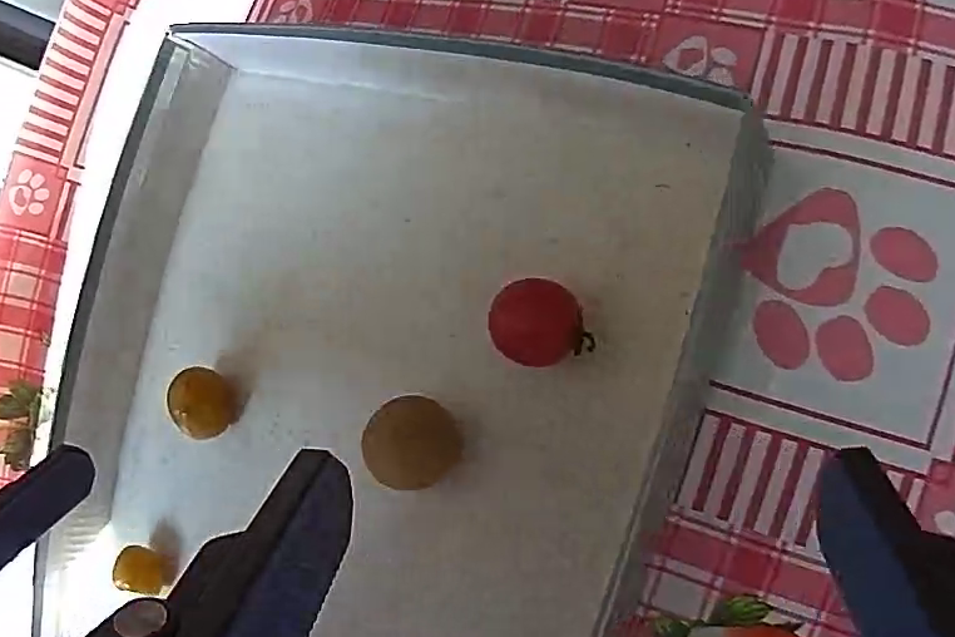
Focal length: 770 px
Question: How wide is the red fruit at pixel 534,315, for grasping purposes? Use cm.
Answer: 2.3

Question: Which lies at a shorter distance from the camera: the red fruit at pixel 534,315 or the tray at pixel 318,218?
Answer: red fruit

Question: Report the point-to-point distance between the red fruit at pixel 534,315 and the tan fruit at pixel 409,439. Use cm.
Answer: 4.5

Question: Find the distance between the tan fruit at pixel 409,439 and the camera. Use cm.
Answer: 18.6

